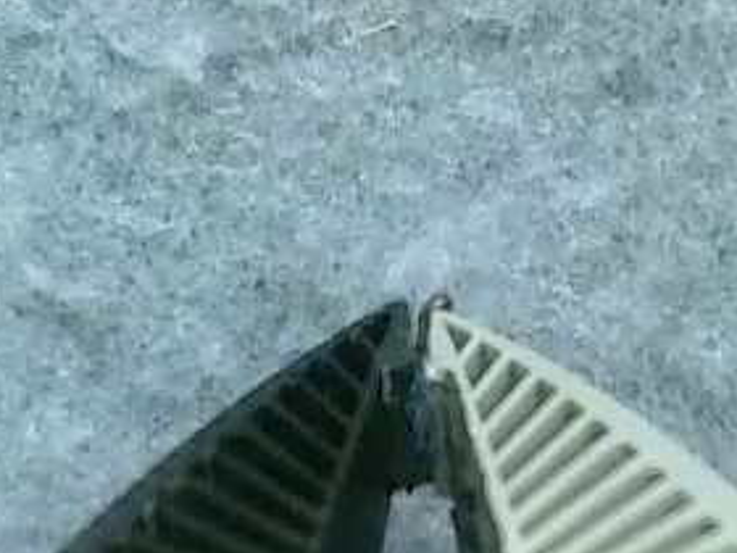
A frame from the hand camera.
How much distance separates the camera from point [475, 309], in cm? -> 13.4 centimeters
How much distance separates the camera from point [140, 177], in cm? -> 14.1 centimeters
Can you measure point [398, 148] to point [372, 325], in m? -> 0.021 meters
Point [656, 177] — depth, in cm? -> 12.9 centimeters
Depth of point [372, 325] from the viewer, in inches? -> 5.1 inches
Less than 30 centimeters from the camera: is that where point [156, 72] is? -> yes
